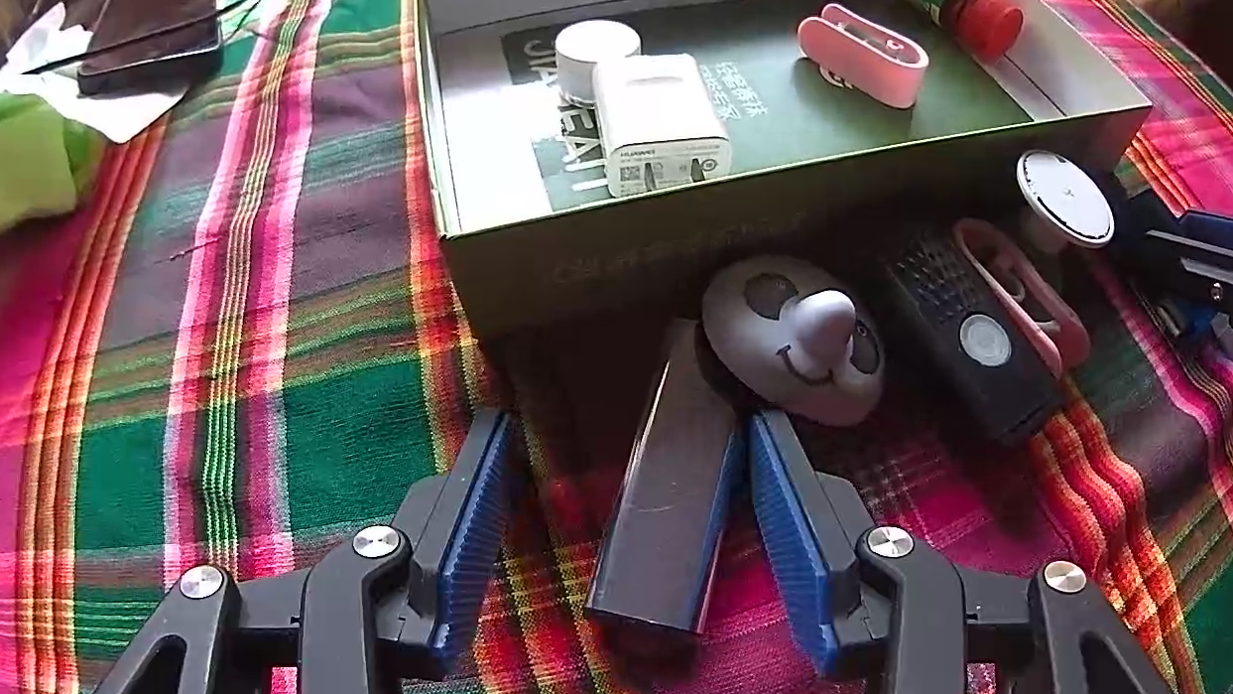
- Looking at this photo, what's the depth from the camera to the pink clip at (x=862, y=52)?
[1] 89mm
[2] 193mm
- [2]
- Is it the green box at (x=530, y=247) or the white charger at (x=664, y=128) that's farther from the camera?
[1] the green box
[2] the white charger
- [2]
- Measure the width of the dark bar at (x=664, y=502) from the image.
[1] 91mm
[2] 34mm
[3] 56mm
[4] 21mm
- [4]
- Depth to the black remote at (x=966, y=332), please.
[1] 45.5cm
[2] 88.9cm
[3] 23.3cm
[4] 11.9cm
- [4]
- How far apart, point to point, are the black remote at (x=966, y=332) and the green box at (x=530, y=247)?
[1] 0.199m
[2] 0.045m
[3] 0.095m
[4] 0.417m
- [3]
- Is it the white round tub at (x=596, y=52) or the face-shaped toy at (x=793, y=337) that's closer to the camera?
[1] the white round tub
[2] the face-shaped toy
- [2]
